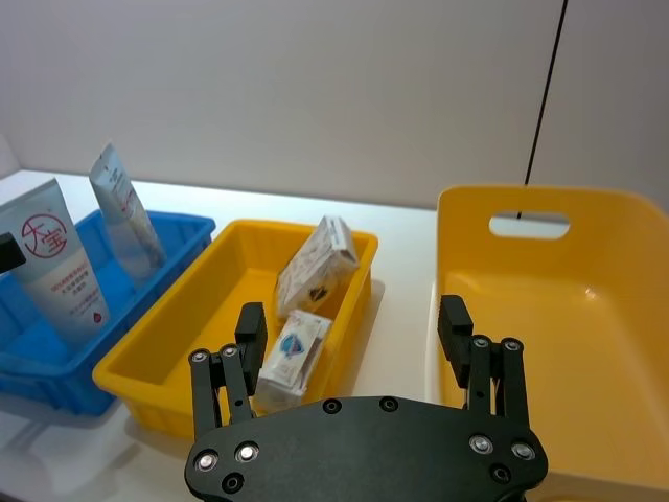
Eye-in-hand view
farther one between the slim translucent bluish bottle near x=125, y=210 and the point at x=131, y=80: the point at x=131, y=80
